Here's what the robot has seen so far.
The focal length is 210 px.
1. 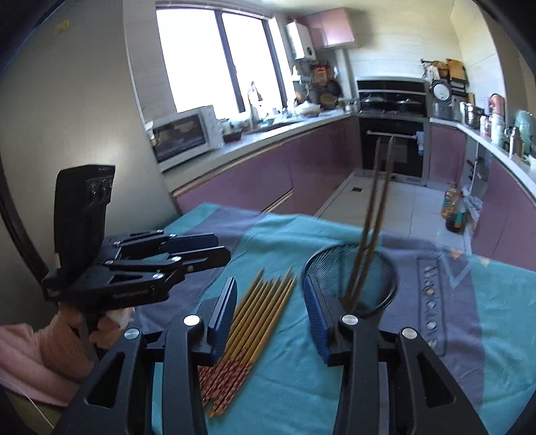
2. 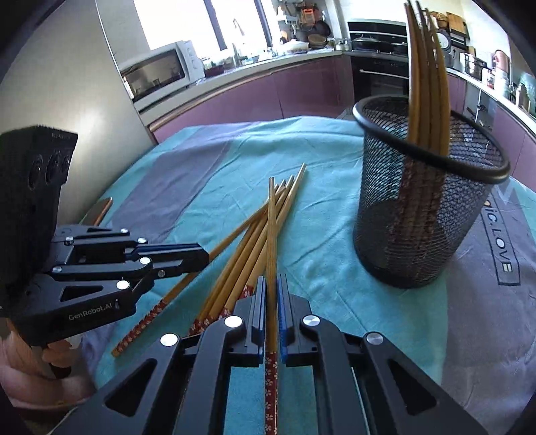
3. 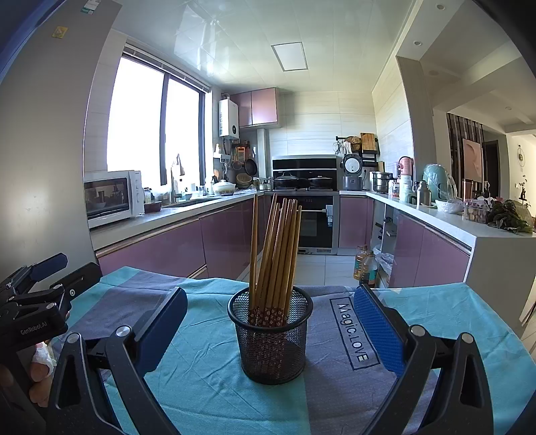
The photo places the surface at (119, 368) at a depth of 0.04 metres.
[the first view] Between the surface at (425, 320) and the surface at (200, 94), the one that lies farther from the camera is the surface at (200, 94).
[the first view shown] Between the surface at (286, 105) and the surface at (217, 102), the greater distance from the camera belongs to the surface at (286, 105).
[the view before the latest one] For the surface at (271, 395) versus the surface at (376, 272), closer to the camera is the surface at (271, 395).
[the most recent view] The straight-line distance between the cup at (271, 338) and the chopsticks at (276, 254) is 0.10 metres.
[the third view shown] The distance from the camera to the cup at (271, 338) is 0.17 metres.
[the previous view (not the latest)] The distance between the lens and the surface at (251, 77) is 0.74 metres.
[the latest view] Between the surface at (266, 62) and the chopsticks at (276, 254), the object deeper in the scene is the surface at (266, 62).
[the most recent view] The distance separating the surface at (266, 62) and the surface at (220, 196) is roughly 1.55 metres.
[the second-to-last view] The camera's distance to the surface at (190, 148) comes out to 0.30 metres.
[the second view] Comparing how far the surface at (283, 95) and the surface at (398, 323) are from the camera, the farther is the surface at (283, 95).
